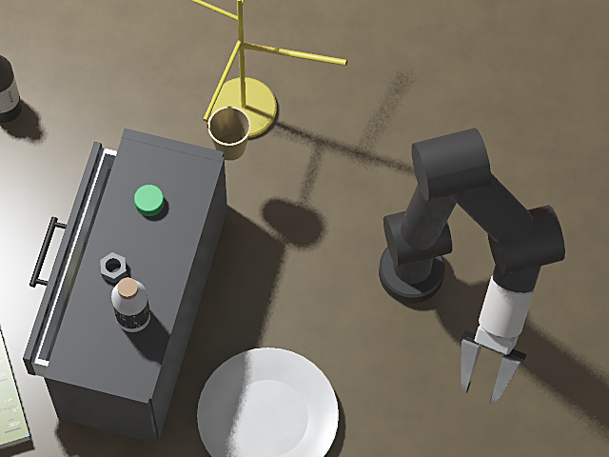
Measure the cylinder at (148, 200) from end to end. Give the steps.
Actual span: about 4.9 cm
Edge pixels: (148, 185), (148, 215)
Span in pixels = 215 - 185 = 30 px
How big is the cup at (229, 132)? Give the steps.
Actual span: about 8.8 cm
Edge pixels: (229, 107), (229, 160)
Span in pixels = 160 - 107 = 53 px
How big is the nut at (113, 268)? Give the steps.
Actual span: about 4.8 cm
Edge pixels: (112, 252), (114, 282)
Span in pixels = sqrt((114 - 112)^2 + (282 - 252)^2) = 30 px
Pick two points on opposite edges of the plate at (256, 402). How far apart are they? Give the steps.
Actual span: about 22.2 cm
Edge pixels: (199, 402), (336, 402)
Span in pixels = 336 - 199 = 137 px
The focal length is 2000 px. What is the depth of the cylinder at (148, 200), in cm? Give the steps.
Depth = focal length * actual span / span in pixels = 2000 * 4.9 / 30 = 326.7 cm
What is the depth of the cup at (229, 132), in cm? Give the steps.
Depth = focal length * actual span / span in pixels = 2000 * 8.8 / 53 = 332.1 cm
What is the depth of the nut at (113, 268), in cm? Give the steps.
Depth = focal length * actual span / span in pixels = 2000 * 4.8 / 30 = 320.0 cm
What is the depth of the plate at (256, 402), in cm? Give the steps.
Depth = focal length * actual span / span in pixels = 2000 * 22.2 / 137 = 324.1 cm
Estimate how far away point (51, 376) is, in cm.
305.3
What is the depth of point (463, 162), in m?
2.744
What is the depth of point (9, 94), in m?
3.369
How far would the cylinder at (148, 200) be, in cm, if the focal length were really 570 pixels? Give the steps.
Depth = focal length * actual span / span in pixels = 570 * 4.9 / 30 = 93.1 cm
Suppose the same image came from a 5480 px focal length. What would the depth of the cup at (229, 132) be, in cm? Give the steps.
Depth = focal length * actual span / span in pixels = 5480 * 8.8 / 53 = 909.9 cm
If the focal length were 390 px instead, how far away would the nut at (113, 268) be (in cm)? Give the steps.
Depth = focal length * actual span / span in pixels = 390 * 4.8 / 30 = 62.4 cm
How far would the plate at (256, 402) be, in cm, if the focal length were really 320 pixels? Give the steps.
Depth = focal length * actual span / span in pixels = 320 * 22.2 / 137 = 51.9 cm
